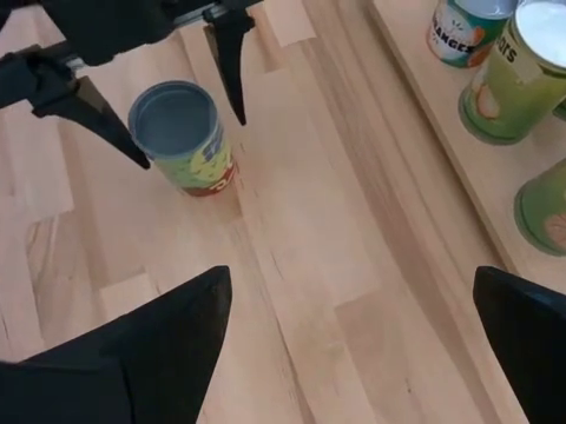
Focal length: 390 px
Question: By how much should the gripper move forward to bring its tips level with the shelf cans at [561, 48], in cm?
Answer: The forward distance from the fingertips along the gripper's pointing direction to the shelf cans at [561, 48] is 16.6 cm.

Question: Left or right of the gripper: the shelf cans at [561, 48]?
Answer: The side of the gripper that the shelf cans at [561, 48] is on is the right.

